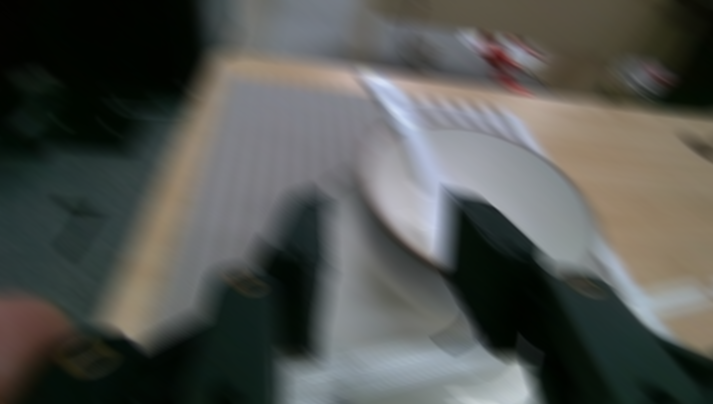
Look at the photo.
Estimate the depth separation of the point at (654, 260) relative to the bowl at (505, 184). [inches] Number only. 2.7
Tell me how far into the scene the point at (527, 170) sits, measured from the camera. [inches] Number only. 7.8
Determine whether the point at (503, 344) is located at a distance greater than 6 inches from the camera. no
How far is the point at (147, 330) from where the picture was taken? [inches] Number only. 6.8
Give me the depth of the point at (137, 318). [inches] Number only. 7.0
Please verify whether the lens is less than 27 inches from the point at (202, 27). no
